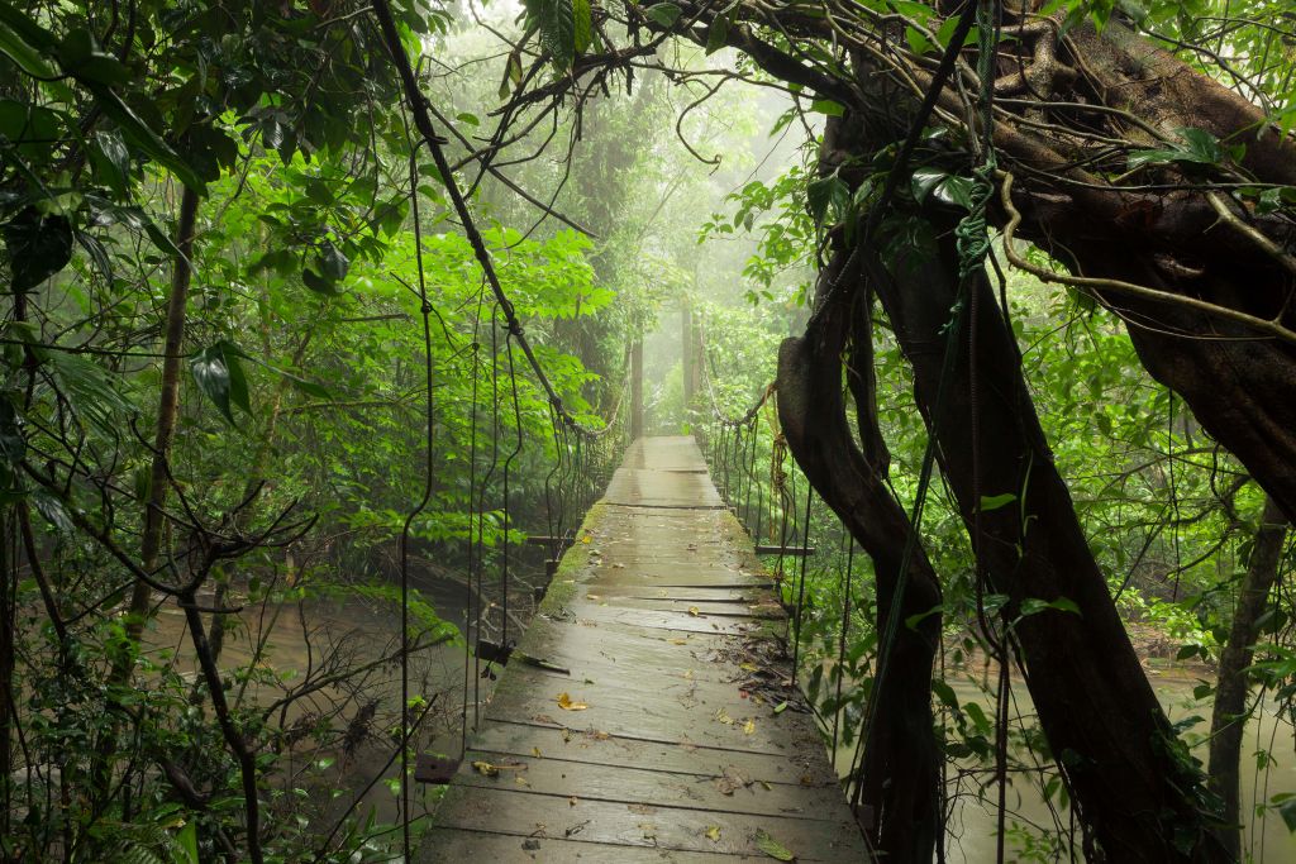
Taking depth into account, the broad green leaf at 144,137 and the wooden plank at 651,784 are 2.17 m apart.
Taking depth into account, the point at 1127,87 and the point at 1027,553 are 1.34 m apart.
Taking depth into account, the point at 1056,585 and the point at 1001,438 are 0.45 m apart.
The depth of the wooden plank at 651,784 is 2.78 m.
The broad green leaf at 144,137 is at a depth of 1.64 m.
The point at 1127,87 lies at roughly 2.55 m from the camera.
